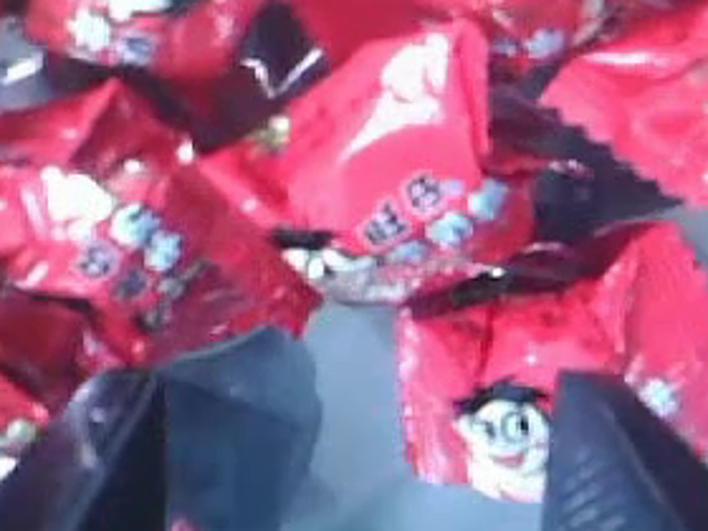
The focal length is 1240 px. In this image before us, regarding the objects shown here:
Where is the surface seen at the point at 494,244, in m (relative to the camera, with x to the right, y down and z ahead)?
(0.013, -0.002, 0.120)

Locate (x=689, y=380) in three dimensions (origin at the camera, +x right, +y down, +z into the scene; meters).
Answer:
(0.034, 0.012, 0.128)

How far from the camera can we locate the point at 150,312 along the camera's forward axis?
4.98 inches

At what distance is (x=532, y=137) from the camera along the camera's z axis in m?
0.122

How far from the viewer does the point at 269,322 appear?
0.451ft

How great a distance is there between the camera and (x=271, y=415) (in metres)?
0.151

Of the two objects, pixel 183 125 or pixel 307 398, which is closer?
pixel 183 125

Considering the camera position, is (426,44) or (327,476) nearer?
(426,44)

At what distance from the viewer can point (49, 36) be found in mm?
114

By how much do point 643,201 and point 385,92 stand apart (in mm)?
34

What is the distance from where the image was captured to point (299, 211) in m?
0.117

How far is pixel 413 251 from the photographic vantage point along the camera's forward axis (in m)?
0.118

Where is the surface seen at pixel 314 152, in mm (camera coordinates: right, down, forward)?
(-4, -11, 116)

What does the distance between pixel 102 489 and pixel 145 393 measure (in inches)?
0.64

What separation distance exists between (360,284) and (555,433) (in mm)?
23

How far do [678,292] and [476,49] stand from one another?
3.5 centimetres

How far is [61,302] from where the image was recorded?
126mm

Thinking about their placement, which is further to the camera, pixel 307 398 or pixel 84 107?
pixel 307 398

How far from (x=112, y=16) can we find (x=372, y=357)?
0.181 ft

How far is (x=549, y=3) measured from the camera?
10.7 centimetres
